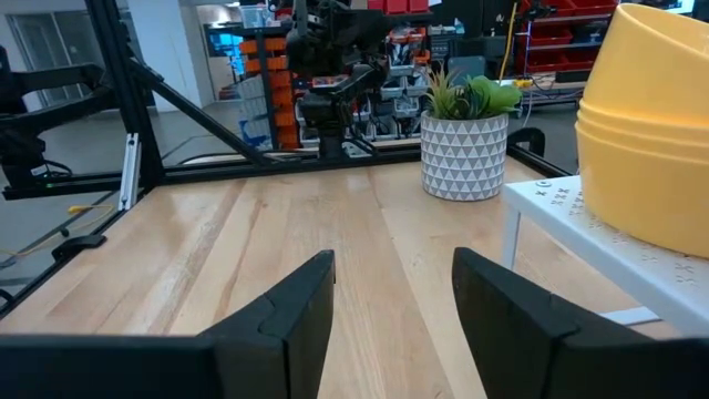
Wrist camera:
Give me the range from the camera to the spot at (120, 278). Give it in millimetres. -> 420 mm
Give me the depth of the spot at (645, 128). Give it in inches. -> 5.7 in
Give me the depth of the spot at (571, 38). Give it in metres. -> 4.402 m
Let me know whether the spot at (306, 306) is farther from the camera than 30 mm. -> Yes
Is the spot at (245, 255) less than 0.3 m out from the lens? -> No
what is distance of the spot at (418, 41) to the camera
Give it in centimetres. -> 224.8 cm
